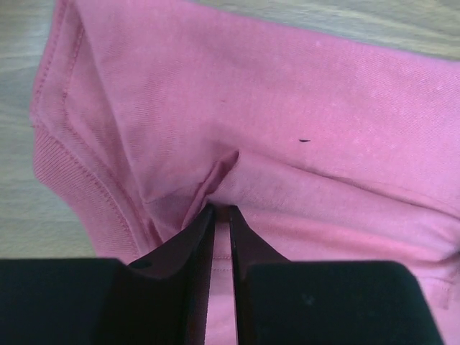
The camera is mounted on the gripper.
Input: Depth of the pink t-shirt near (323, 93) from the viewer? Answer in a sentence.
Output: Seen from the camera, the pink t-shirt near (323, 93) lies at a depth of 14.3 centimeters.
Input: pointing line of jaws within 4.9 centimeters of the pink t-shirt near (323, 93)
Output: No.
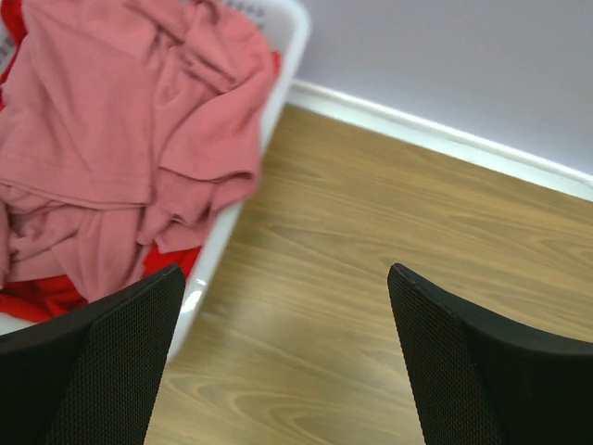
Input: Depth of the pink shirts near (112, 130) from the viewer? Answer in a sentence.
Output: Seen from the camera, the pink shirts lie at a depth of 26.6 centimeters.
